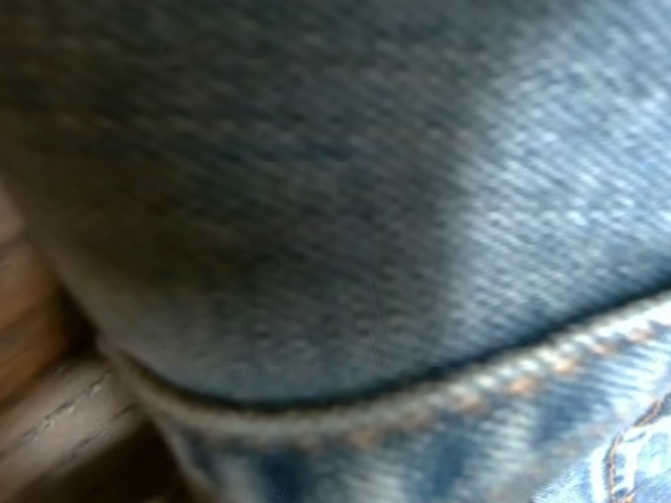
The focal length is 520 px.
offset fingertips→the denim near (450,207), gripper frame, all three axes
The denim near (450,207) is 10 millimetres to the right, 51 millimetres up and 18 millimetres back.

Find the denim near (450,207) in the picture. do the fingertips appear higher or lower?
The fingertips are lower in the picture.

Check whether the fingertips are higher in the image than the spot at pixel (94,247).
No.

